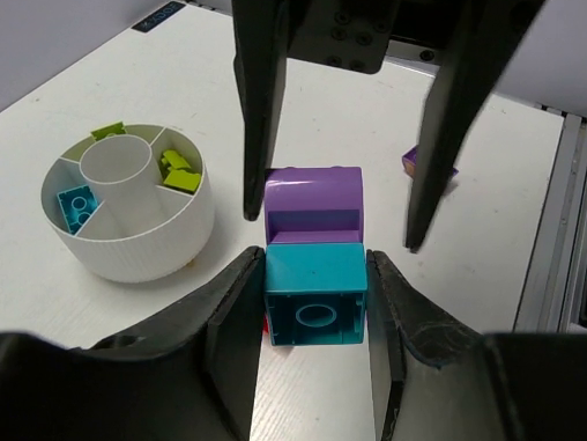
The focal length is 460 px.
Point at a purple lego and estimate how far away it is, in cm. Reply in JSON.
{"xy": [312, 204], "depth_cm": 14.5}
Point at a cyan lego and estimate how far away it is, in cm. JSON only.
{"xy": [314, 280], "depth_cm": 13.6}
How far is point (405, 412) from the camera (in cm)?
6.9
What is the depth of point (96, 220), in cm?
40.0
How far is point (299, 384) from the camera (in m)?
0.41
